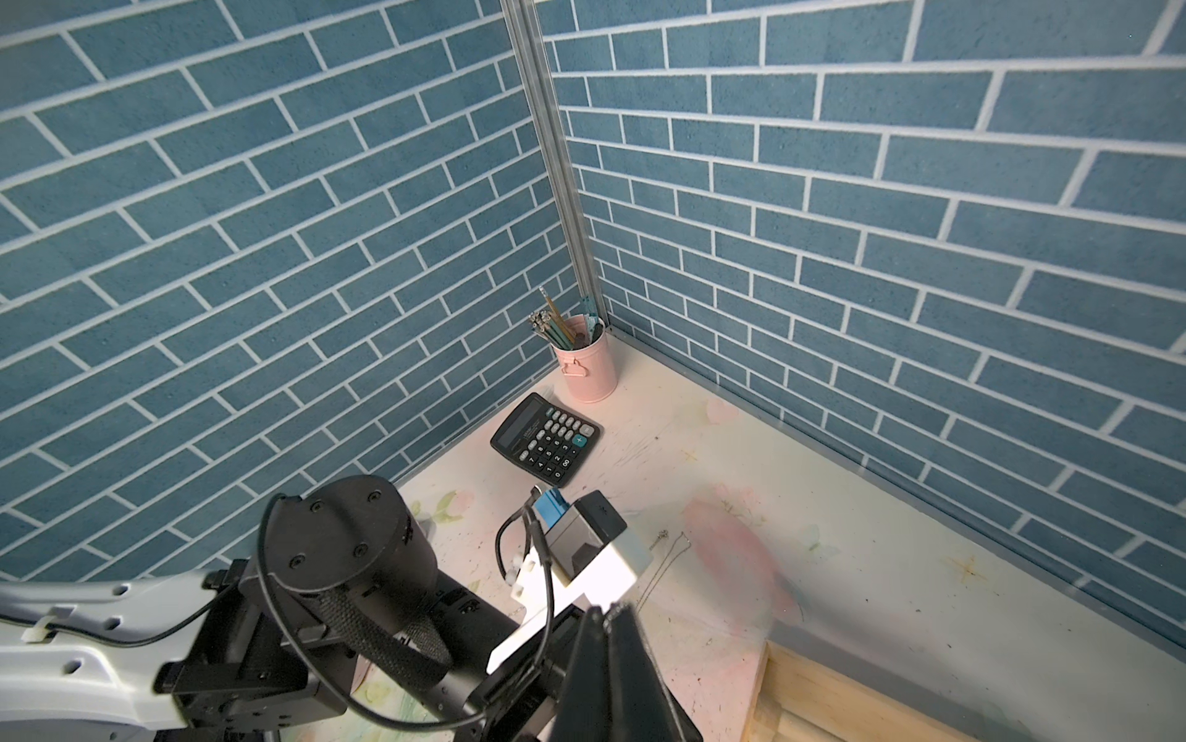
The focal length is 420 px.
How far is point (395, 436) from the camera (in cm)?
74.0
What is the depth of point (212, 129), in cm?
44.5
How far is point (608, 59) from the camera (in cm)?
52.7
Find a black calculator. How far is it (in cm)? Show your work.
Pixel: (545, 439)
Edges: (526, 470), (563, 408)
Size in the image = √((563 − 526)² + (470 − 408)²) = 72 px
Real size ≈ 11.5 cm
Depth = focal length × real size ÷ size in the image = 420 × 11.5 ÷ 72 = 67.1 cm
